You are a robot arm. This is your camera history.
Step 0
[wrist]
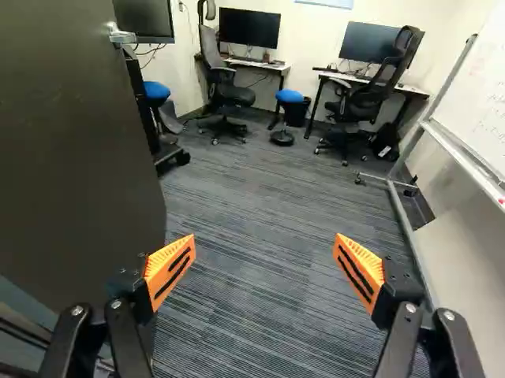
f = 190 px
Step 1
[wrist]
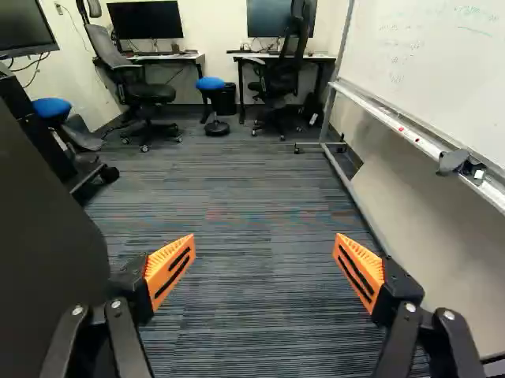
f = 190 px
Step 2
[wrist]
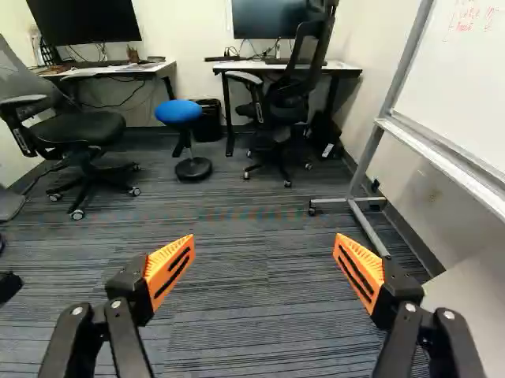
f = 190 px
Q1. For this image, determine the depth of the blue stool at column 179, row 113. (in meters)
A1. It's roughly 1.25 meters from the lens.

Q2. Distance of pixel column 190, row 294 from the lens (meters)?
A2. It's 0.93 meters away.

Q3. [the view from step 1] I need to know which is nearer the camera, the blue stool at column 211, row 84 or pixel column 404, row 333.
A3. The nearer one is pixel column 404, row 333.

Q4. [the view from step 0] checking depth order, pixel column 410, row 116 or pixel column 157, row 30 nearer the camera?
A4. Closer: pixel column 157, row 30

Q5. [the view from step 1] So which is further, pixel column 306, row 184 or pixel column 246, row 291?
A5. Probably pixel column 306, row 184.

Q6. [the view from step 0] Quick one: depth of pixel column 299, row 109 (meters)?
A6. Around 2.79 meters.

